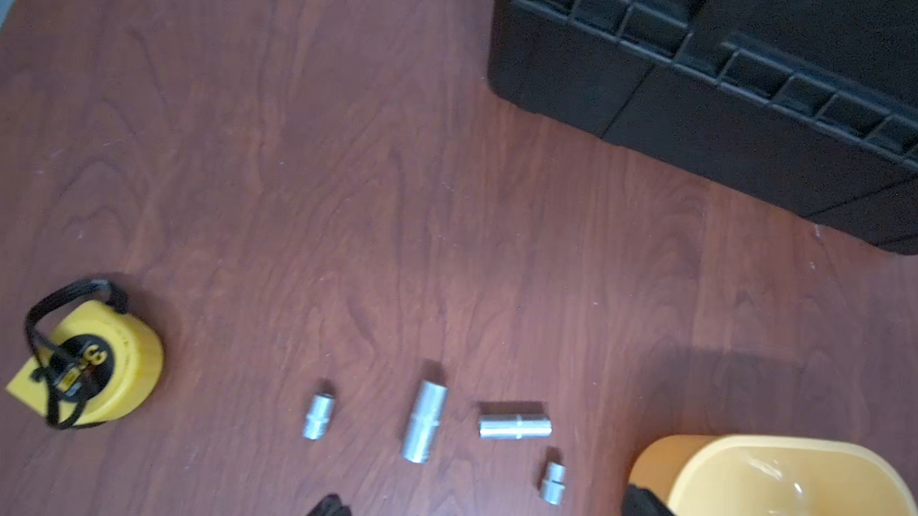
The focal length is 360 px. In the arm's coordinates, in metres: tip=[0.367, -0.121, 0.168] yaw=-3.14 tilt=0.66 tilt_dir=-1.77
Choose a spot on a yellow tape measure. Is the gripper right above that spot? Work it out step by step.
Yellow tape measure: at (90, 374)
Spot straight below the gripper: (456, 416)
Error right in the picture ≈ -0.199 m
Error up in the picture ≈ 0.029 m
Picture right, in the arm's axes = (cos(yaw), sin(yaw)) = (cos(-3.14), sin(-3.14)) = (-1.000, -0.002)
Picture up, in the arm's axes = (-sin(yaw), cos(yaw)) = (0.002, -1.000)
Move = error right * picture right + error up * picture up = -0.199 * (-1.000, -0.002) + 0.029 * (0.002, -1.000) = (0.199, -0.029) m
New position = tip + move = (0.367, -0.121) + (0.199, -0.029) = (0.566, -0.150) m
Distance to move = sqrt(0.199^2 + (-0.029)^2) = 0.201 m
Lined up (within 0.02 m)? 0.201 >= 0.02, so no
